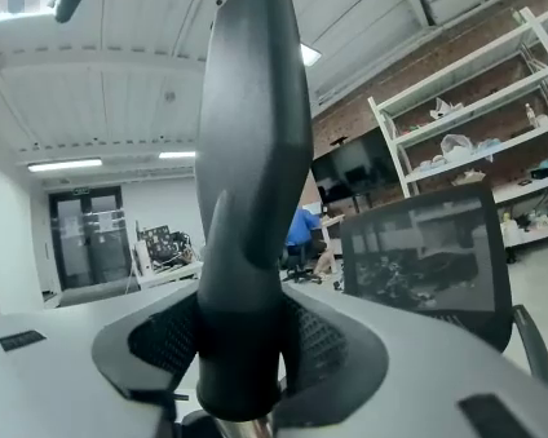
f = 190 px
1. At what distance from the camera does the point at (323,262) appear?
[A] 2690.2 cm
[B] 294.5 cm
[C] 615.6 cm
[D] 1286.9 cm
[B]
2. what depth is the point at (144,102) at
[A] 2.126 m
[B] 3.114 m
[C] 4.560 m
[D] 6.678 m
[A]
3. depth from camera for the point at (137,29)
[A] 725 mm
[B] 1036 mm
[B]
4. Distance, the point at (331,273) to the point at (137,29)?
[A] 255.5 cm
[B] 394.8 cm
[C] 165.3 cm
[B]
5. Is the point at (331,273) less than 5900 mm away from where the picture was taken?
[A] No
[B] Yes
[B]
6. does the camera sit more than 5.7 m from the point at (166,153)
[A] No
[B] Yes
[A]
